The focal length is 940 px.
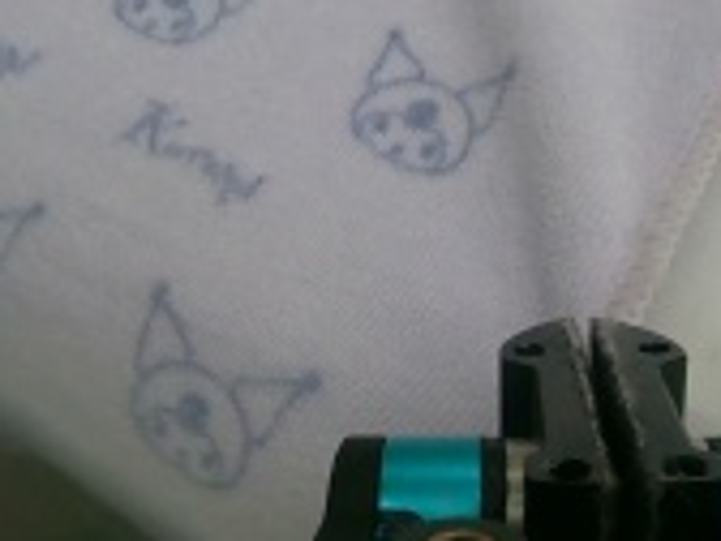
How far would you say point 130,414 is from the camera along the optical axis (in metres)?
0.126

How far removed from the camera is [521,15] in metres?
0.143

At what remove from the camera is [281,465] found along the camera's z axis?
0.376 feet

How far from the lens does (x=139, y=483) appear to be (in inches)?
4.88

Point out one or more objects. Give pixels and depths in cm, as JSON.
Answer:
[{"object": "cloth", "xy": [118, 66], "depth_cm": 15.6}]

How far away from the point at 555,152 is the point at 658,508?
64 millimetres

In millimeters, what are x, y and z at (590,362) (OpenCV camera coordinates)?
(25, 10, 97)

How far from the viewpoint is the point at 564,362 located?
92 mm

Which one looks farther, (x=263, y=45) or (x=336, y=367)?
(x=263, y=45)

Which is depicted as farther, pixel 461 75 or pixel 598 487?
pixel 461 75

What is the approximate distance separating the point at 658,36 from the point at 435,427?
0.068 meters

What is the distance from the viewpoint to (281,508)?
11.4 centimetres

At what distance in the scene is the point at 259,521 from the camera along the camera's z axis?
114mm

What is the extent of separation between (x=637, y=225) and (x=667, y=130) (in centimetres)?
1.7

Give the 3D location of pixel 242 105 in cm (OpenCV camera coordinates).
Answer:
(-1.7, -2.4, 14.6)

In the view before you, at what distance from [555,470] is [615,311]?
3.6 cm

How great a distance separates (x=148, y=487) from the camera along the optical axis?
0.123 m
